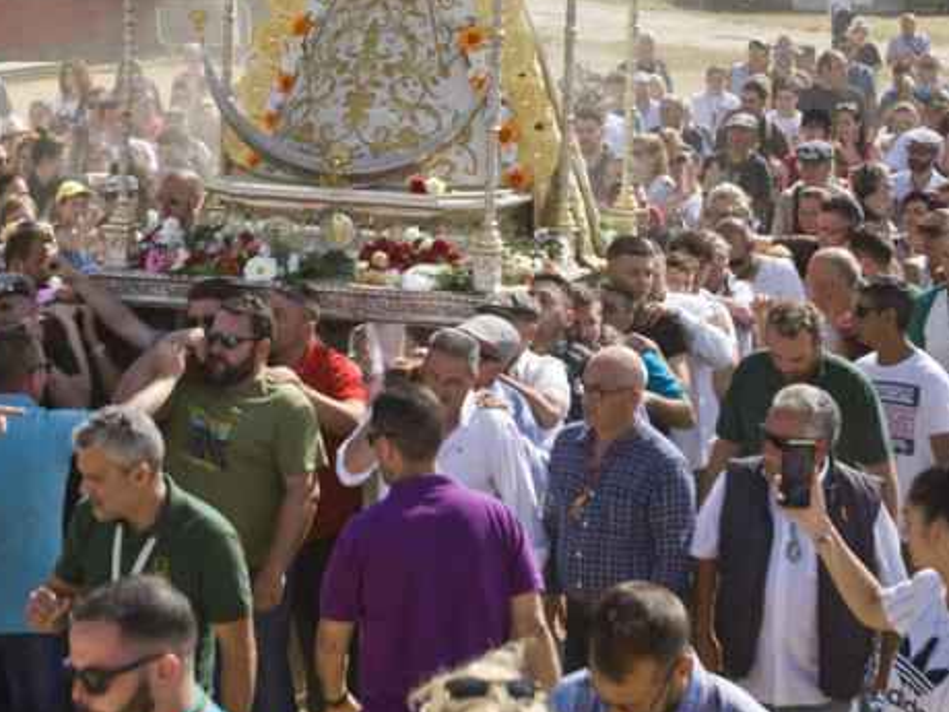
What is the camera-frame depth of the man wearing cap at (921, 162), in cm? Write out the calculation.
Edges: (917, 126), (917, 191)
True size parallel to the image plane ≈ 34.5 cm
Apparent size = 191 - 126 = 65 px
Focal length ≈ 2060 px
Depth = focal length * true size / apparent size = 2060 * 34.5 / 65 = 1093.4 cm
